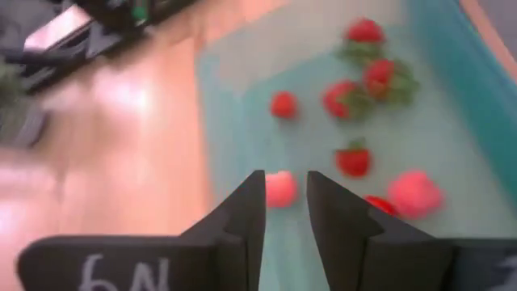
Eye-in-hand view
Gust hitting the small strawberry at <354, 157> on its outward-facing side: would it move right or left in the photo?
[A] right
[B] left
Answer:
B
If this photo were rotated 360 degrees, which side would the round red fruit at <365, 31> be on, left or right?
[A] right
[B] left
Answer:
A
